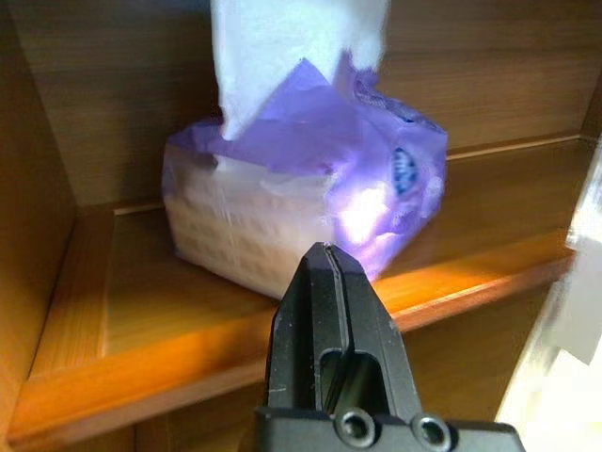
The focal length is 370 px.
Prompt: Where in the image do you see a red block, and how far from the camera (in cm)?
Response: I can't spot any red block.

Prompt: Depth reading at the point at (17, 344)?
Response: 12.3 cm

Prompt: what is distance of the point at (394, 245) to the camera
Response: 17.4 cm

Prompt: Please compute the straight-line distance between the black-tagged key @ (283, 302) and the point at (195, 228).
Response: There isn't a black-tagged key in this view.

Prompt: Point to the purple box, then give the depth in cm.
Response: (310, 202), 12.8 cm

